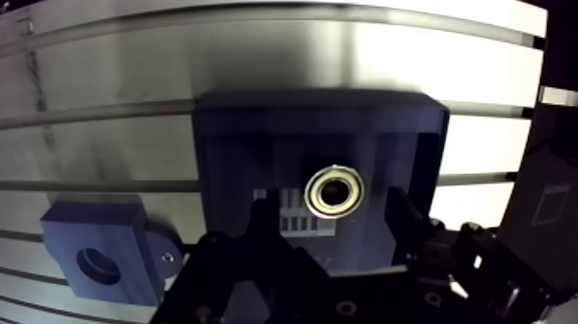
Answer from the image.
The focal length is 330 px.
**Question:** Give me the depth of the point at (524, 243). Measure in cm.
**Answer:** Looks like 153.0 centimeters.

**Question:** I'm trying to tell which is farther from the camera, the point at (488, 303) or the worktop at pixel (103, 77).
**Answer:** The worktop at pixel (103, 77), I'd say.

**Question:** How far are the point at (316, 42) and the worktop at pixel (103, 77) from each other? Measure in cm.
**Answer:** Best guess: 11.9 centimeters.

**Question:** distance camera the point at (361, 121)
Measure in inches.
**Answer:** 5.9 inches or so.

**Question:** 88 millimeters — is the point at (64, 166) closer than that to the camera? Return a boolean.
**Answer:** False

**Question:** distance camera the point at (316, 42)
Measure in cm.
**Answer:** Depth: 16.1 centimeters.

